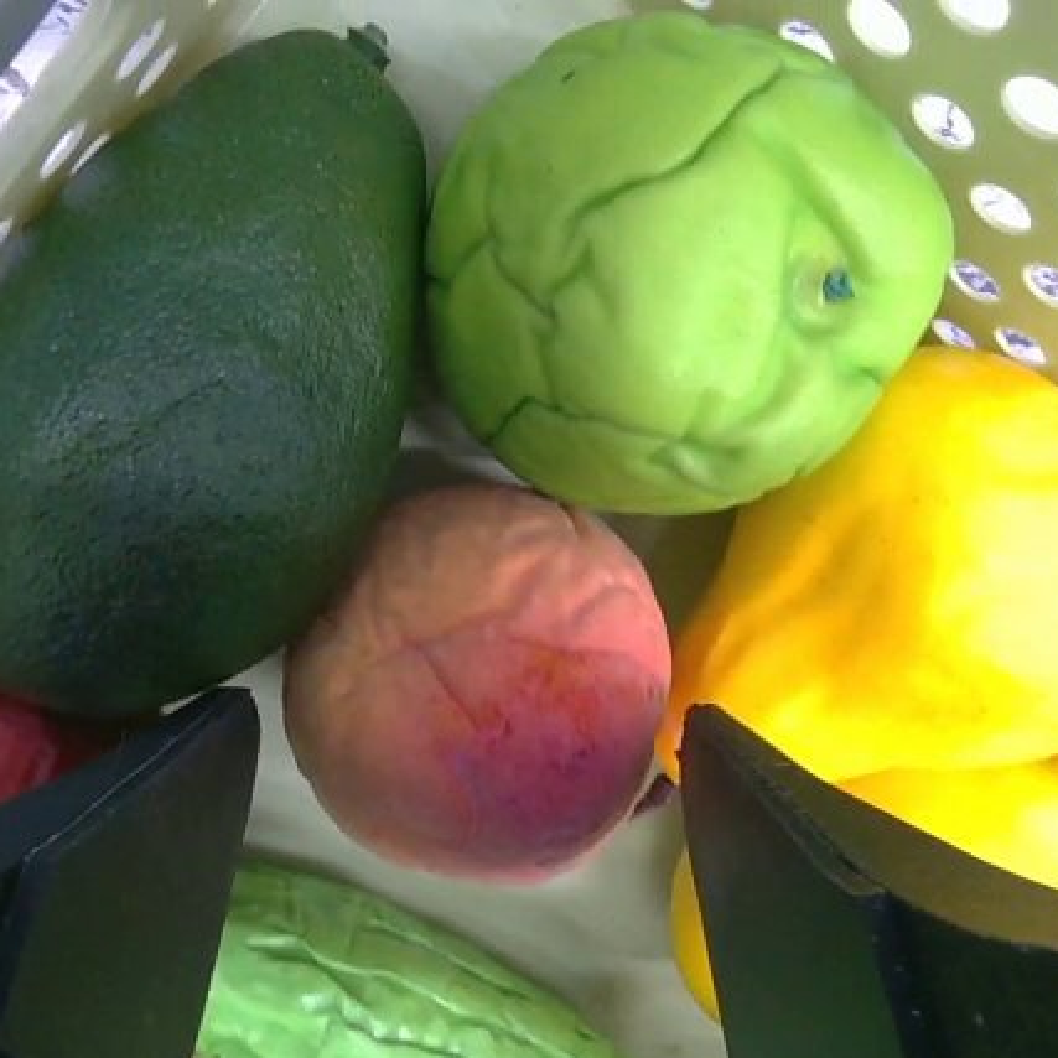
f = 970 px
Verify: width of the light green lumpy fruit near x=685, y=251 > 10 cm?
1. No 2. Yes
1. No
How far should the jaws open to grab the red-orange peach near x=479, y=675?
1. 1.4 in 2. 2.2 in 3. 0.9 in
2. 2.2 in
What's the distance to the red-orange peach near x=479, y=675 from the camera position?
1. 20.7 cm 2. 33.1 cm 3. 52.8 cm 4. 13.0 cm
4. 13.0 cm
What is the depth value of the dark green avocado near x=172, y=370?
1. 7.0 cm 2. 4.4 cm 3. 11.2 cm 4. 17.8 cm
3. 11.2 cm
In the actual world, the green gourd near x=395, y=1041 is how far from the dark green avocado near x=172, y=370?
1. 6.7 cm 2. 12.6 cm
2. 12.6 cm
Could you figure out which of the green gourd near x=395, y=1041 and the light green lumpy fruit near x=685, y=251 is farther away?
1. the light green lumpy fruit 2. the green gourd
2. the green gourd
